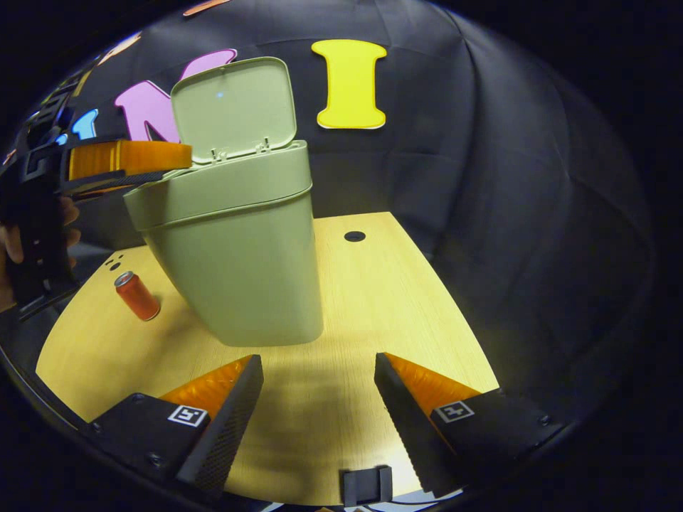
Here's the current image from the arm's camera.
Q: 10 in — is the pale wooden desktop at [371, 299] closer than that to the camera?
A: no
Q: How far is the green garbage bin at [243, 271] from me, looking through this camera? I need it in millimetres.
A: about 222 mm
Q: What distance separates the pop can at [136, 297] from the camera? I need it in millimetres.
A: about 313 mm
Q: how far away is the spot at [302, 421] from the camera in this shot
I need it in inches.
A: about 8.3 in
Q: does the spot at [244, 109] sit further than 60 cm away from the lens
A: no
